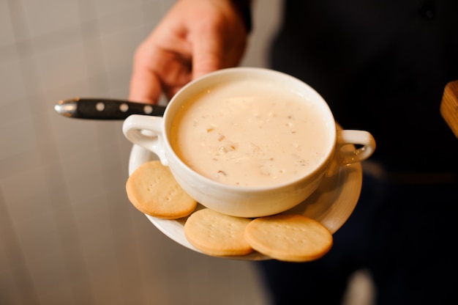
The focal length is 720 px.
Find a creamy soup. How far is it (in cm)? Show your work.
Position in the image: (249, 134)
Edge pixels: (170, 131), (328, 140)
Apparent size = √((328 - 170)² + (140 - 131)²) = 158 px
Real size ≈ 10.8 cm
Distance = focal length × real size / apparent size = 720 × 10.8 / 158 = 49.2 cm
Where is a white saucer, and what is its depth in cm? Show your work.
Position in the image: (313, 207)
Edge pixels: (146, 215), (357, 200)
Apparent size = √((357 - 146)² + (215 - 200)²) = 212 px
Real size ≈ 14.8 cm
Distance = focal length × real size / apparent size = 720 × 14.8 / 212 = 50.3 cm
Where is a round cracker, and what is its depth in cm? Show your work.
Position in the image: (289, 237)
Edge pixels: (245, 232), (332, 243)
Apparent size = √((332 - 245)² + (243 - 232)²) = 88 px
Real size ≈ 5.7 cm
Distance = focal length × real size / apparent size = 720 × 5.7 / 88 = 46.6 cm
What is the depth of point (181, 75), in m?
0.654
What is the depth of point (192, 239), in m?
0.466
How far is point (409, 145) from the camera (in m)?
0.670
